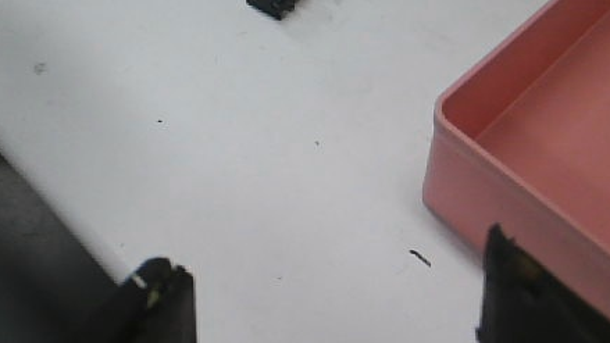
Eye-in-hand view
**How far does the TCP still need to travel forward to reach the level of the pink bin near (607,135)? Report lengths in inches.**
13.4 in

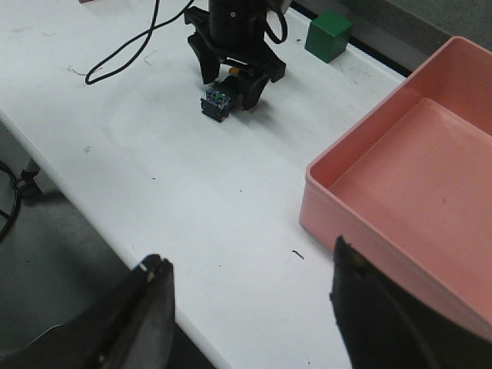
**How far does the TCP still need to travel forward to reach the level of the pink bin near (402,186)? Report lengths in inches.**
13.4 in

